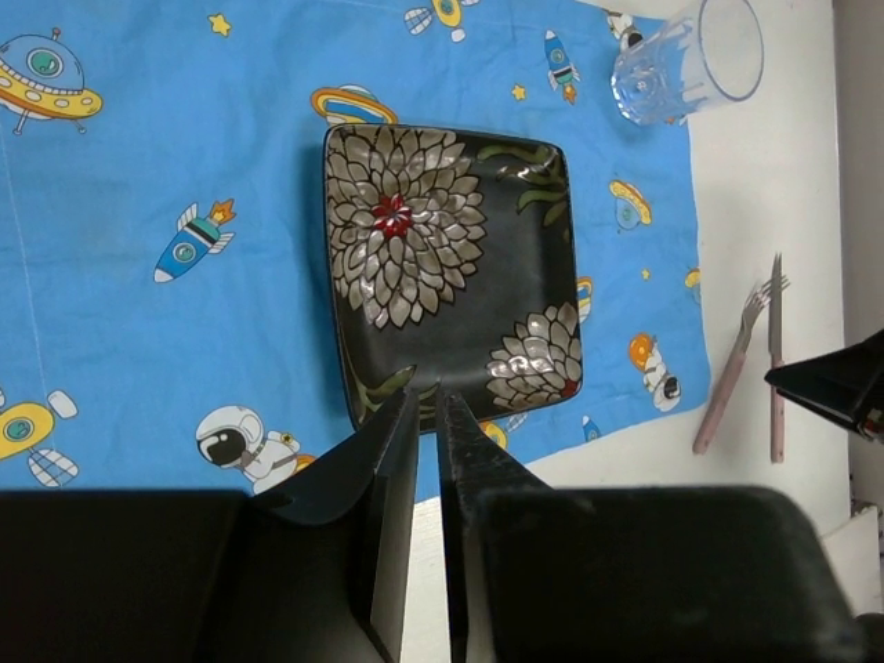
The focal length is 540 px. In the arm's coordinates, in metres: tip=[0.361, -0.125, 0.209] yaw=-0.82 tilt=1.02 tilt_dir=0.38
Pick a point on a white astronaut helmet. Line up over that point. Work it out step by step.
White astronaut helmet: at (231, 431)
Going straight down, the gripper lands at: (268, 374)
Error right in the image ≈ -0.020 m
Error up in the image ≈ -0.032 m
Image right, in the arm's axes = (cos(yaw), sin(yaw)) = (cos(-0.82), sin(-0.82)) = (0.682, -0.731)
Image up, in the arm's axes = (-sin(yaw), cos(yaw)) = (0.731, 0.682)
Move = error right × image right + error up × image up = -0.020 × (0.682, -0.731) + (-0.032) × (0.731, 0.682) = (-0.037, -0.007) m
Target = tip + move = (0.361, -0.125) + (-0.037, -0.007) = (0.324, -0.132) m
Distance to move = √((-0.037)² + (-0.007)²) = 0.038 m
Already lined up (within 0.02 m)? 0.038 ≥ 0.02, so no
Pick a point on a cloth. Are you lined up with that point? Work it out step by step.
Cloth: at (170, 352)
Going straight down, the gripper lands at: (268, 374)
Error right in the image ≈ -0.052 m
Error up in the image ≈ 0.013 m
Image right, in the arm's axes = (cos(yaw), sin(yaw)) = (cos(-0.82), sin(-0.82)) = (0.682, -0.731)
Image up, in the arm's axes = (-sin(yaw), cos(yaw)) = (0.731, 0.682)
Move = error right × image right + error up × image up = -0.052 × (0.682, -0.731) + 0.013 × (0.731, 0.682) = (-0.026, 0.047) m
Target = tip + move = (0.361, -0.125) + (-0.026, 0.047) = (0.335, -0.078) m
Distance to move = √((-0.026)² + 0.047²) = 0.054 m
Lined up (within 0.02 m)? 0.054 ≥ 0.02, so no
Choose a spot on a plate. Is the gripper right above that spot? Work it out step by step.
Plate: at (449, 231)
Going straight down, the gripper lands at: (268, 374)
Error right in the image ≈ 0.118 m
Error up in the image ≈ 0.095 m
Image right, in the arm's axes = (cos(yaw), sin(yaw)) = (cos(-0.82), sin(-0.82)) = (0.682, -0.731)
Image up, in the arm's axes = (-sin(yaw), cos(yaw)) = (0.731, 0.682)
Move = error right × image right + error up × image up = 0.118 × (0.682, -0.731) + 0.095 × (0.731, 0.682) = (0.150, -0.021) m
Target = tip + move = (0.361, -0.125) + (0.150, -0.021) = (0.511, -0.146) m
Distance to move = √(0.150² + (-0.021)²) = 0.151 m
Lined up (within 0.02 m)? 0.151 ≥ 0.02, so no
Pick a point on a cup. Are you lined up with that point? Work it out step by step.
Cup: at (700, 62)
Going straight down, the gripper lands at: (268, 374)
Error right in the image ≈ 0.287 m
Error up in the image ≈ 0.223 m
Image right, in the arm's axes = (cos(yaw), sin(yaw)) = (cos(-0.82), sin(-0.82)) = (0.682, -0.731)
Image up, in the arm's axes = (-sin(yaw), cos(yaw)) = (0.731, 0.682)
Move = error right × image right + error up × image up = 0.287 × (0.682, -0.731) + 0.223 × (0.731, 0.682) = (0.359, -0.058) m
Target = tip + move = (0.361, -0.125) + (0.359, -0.058) = (0.720, -0.183) m
Distance to move = √(0.359² + (-0.058)²) = 0.364 m
Lined up (within 0.02 m)? 0.364 ≥ 0.02, so no
